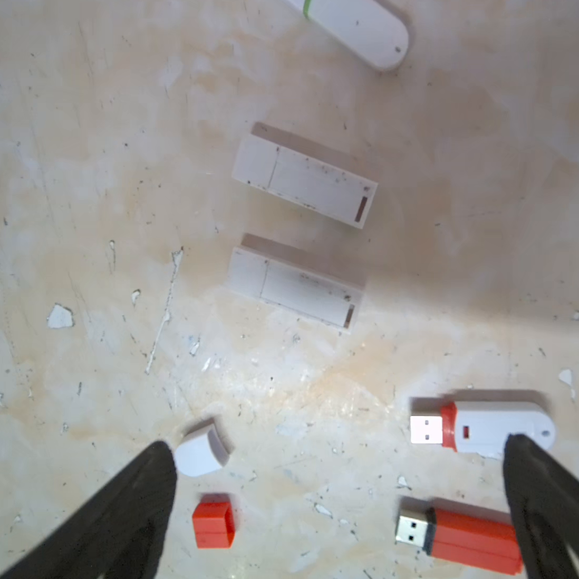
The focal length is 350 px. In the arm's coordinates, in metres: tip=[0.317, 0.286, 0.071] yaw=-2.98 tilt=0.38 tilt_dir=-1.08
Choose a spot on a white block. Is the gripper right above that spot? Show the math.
White block: at (284, 165)
Spot straight below the gripper: (357, 366)
Error right in the picture ≈ -0.029 m
Error up in the picture ≈ 0.079 m
Picture right, in the arm's axes = (cos(yaw), sin(yaw)) = (cos(-2.98), sin(-2.98)) = (-0.987, -0.161)
Picture up, in the arm's axes = (-sin(yaw), cos(yaw)) = (0.161, -0.987)
Move = error right * picture right + error up * picture up = -0.029 * (-0.987, -0.161) + 0.079 * (0.161, -0.987) = (0.041, -0.073) m
New position = tip + move = (0.317, 0.286) + (0.041, -0.073) = (0.358, 0.213) m
Length of the move = sqrt(0.041^2 + (-0.073)^2) = 0.084 m
Lined up (within 0.02 m)? 0.084 >= 0.02, so no
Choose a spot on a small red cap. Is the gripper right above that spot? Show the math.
Small red cap: at (214, 514)
Spot straight below the gripper: (357, 366)
Error right in the picture ≈ -0.065 m
Error up in the picture ≈ -0.067 m
Picture right, in the arm's axes = (cos(yaw), sin(yaw)) = (cos(-2.98), sin(-2.98)) = (-0.987, -0.161)
Picture up, in the arm's axes = (-sin(yaw), cos(yaw)) = (0.161, -0.987)
Move = error right * picture right + error up * picture up = -0.065 * (-0.987, -0.161) + (-0.067) * (0.161, -0.987) = (0.053, 0.077) m
New position = tip + move = (0.317, 0.286) + (0.053, 0.077) = (0.370, 0.363) m
Length of the move = sqrt(0.053^2 + 0.077^2) = 0.093 m
Lined up (within 0.02 m)? 0.093 >= 0.02, so no
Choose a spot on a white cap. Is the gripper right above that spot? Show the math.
White cap: at (200, 455)
Spot straight below the gripper: (357, 366)
Error right in the picture ≈ -0.069 m
Error up in the picture ≈ -0.039 m
Picture right, in the arm's axes = (cos(yaw), sin(yaw)) = (cos(-2.98), sin(-2.98)) = (-0.987, -0.161)
Picture up, in the arm's axes = (-sin(yaw), cos(yaw)) = (0.161, -0.987)
Move = error right * picture right + error up * picture up = -0.069 * (-0.987, -0.161) + (-0.039) * (0.161, -0.987) = (0.062, 0.050) m
New position = tip + move = (0.317, 0.286) + (0.062, 0.050) = (0.379, 0.336) m
Length of the move = sqrt(0.062^2 + 0.050^2) = 0.080 m
Lined up (within 0.02 m)? 0.080 >= 0.02, so no
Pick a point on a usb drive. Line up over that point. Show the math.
Usb drive: at (474, 426)
Spot straight below the gripper: (357, 366)
Error right in the picture ≈ 0.048 m
Error up in the picture ≈ -0.018 m
Picture right, in the arm's axes = (cos(yaw), sin(yaw)) = (cos(-2.98), sin(-2.98)) = (-0.987, -0.161)
Picture up, in the arm's axes = (-sin(yaw), cos(yaw)) = (0.161, -0.987)
Move = error right * picture right + error up * picture up = 0.048 * (-0.987, -0.161) + (-0.018) * (0.161, -0.987) = (-0.050, 0.010) m
New position = tip + move = (0.317, 0.286) + (-0.050, 0.010) = (0.267, 0.296) m
Length of the move = sqrt((-0.050)^2 + 0.010^2) = 0.051 m
Lined up before the move (within 0.02 m)? 0.051 >= 0.02, so no
